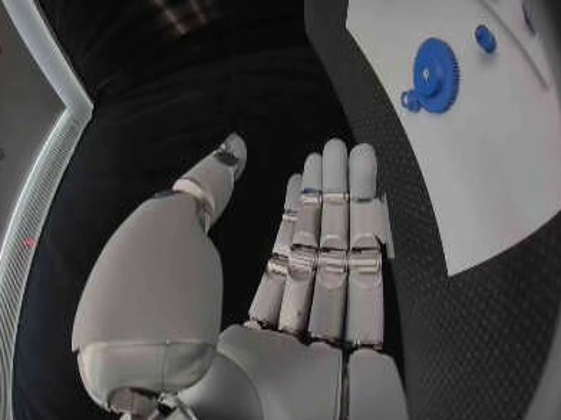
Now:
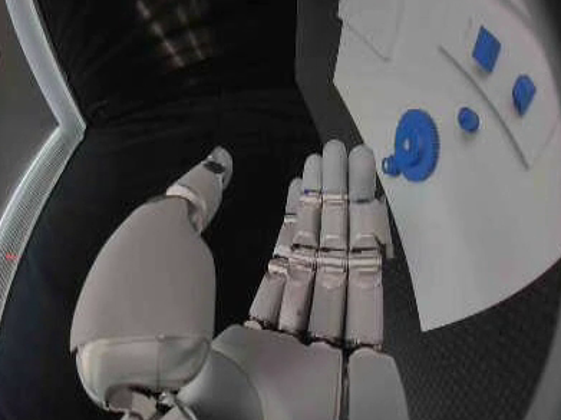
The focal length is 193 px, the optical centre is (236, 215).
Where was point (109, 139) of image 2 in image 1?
[118, 116]
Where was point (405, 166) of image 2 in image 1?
[425, 98]
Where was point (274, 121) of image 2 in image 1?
[285, 79]
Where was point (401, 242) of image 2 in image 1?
[424, 183]
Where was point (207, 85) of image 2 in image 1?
[213, 49]
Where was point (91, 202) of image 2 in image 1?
[104, 179]
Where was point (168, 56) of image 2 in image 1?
[170, 25]
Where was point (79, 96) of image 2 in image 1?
[84, 78]
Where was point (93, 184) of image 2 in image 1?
[105, 161]
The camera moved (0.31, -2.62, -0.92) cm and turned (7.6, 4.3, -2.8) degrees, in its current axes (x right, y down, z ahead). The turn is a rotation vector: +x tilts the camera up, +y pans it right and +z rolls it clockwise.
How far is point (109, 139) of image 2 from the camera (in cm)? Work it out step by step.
Match in image 1: (118, 116)
Lens distortion: too large to triangulate
Depth by eye: about 136.7 cm
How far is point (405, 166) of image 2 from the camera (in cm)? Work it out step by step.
Match in image 1: (425, 98)
Lens distortion: too large to triangulate
Depth by eye: about 15.7 cm
